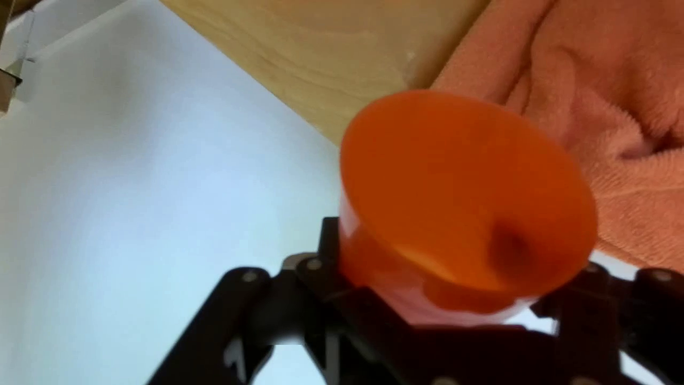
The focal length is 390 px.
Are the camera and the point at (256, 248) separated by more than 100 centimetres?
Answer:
nope
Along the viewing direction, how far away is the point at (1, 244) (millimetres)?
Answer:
661 millimetres
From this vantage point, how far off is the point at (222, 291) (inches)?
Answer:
4.1 inches
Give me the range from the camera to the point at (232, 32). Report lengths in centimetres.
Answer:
17.1 centimetres
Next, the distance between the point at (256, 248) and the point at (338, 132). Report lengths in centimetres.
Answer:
34.9 centimetres
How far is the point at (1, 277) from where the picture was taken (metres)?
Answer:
0.639 metres
